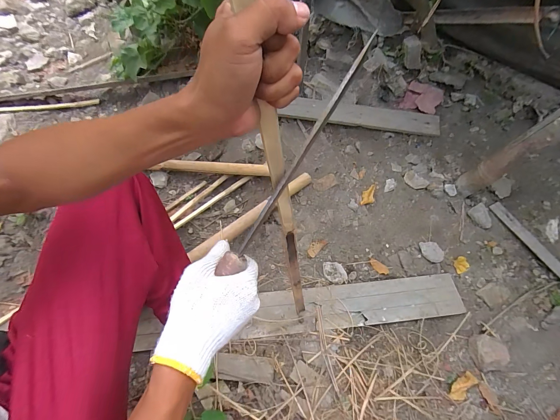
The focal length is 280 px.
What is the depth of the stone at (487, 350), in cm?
67.4
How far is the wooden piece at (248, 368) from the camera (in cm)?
64.4
